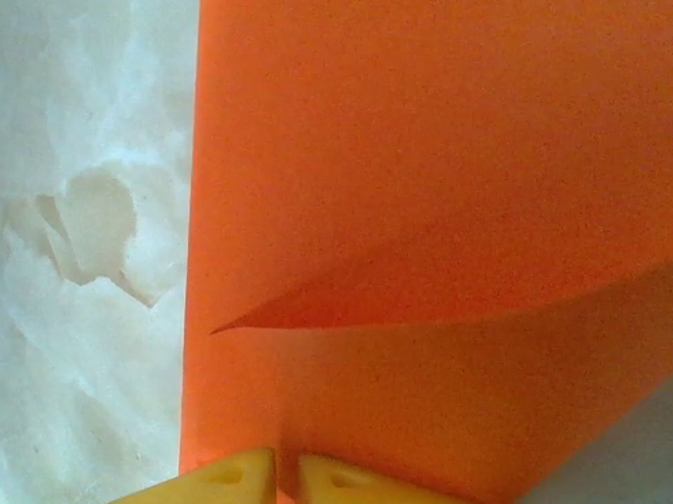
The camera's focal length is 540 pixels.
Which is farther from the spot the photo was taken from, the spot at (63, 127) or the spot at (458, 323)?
spot at (63, 127)
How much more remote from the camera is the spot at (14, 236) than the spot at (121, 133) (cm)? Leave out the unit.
3.5
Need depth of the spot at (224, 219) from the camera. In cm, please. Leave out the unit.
8.8
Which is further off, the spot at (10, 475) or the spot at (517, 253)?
spot at (10, 475)
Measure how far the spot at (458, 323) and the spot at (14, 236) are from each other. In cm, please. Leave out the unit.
12.3
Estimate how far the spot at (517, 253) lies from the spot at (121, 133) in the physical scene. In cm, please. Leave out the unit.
7.7
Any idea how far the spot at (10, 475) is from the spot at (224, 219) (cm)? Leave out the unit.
15.1
